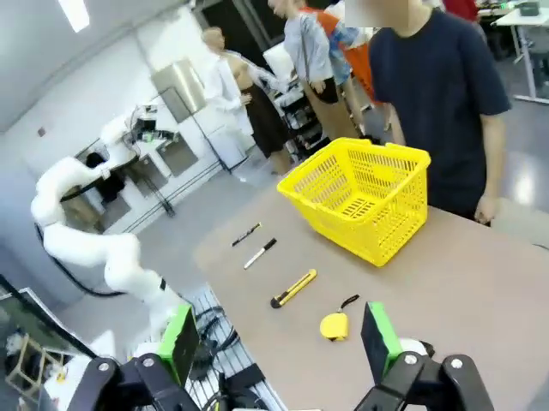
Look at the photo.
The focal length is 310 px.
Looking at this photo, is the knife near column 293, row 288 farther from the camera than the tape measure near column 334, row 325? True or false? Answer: true
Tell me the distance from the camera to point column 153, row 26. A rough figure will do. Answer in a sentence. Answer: The z-distance from the camera to point column 153, row 26 is 3.49 m.
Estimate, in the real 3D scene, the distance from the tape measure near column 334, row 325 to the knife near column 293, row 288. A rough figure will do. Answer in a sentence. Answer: The vector from the tape measure near column 334, row 325 to the knife near column 293, row 288 has a length of 0.19 m.
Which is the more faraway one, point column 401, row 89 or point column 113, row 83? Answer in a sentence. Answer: In terms of distance to the camera, between point column 401, row 89 and point column 113, row 83 the larger belongs to point column 113, row 83.
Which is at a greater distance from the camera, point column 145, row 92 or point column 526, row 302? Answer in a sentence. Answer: Of point column 145, row 92 and point column 526, row 302, the one sitting further away is point column 145, row 92.
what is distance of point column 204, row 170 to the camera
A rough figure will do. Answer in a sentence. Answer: Measured from the camera, point column 204, row 170 is 4.36 m away.
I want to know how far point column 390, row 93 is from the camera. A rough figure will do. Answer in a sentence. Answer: In camera coordinates, point column 390, row 93 has a depth of 0.87 m.
